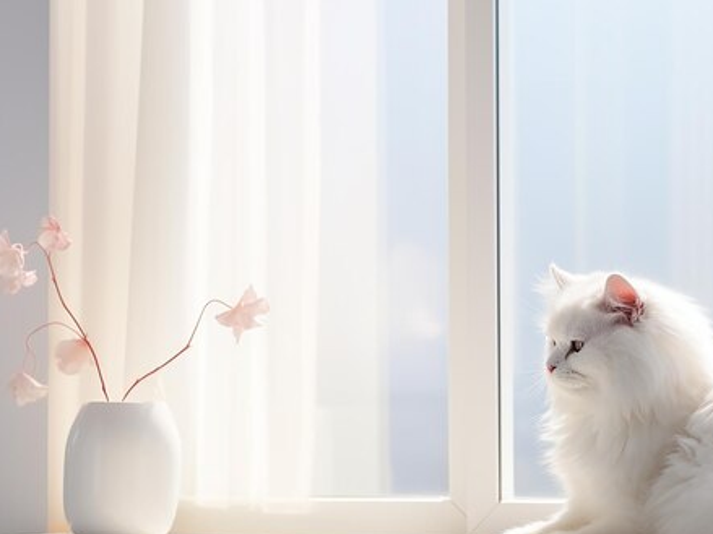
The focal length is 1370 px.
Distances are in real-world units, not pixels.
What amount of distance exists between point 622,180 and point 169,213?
0.86 m

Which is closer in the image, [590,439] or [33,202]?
[590,439]

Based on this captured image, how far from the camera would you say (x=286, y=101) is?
266 centimetres

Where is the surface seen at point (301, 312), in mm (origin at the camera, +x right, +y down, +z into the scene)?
(-105, 86, 2613)

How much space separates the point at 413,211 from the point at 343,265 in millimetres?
172

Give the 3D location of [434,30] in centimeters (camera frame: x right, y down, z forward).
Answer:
(15, -46, 269)

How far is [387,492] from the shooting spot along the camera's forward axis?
2645mm

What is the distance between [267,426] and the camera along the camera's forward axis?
260cm

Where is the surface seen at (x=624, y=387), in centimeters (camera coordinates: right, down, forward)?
(40, 18, 205)

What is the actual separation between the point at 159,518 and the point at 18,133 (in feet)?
2.69

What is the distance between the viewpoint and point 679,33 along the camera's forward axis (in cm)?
253

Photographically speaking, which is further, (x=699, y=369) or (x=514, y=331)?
(x=514, y=331)

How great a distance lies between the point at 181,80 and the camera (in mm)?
2665

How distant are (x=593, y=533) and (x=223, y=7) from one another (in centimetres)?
127

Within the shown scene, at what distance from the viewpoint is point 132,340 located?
2658 millimetres

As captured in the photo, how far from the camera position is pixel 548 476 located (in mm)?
2615

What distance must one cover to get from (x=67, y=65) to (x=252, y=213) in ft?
1.62

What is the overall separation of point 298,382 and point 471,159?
0.54m

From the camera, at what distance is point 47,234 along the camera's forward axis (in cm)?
254

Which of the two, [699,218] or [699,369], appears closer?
[699,369]

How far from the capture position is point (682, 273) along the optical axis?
251cm
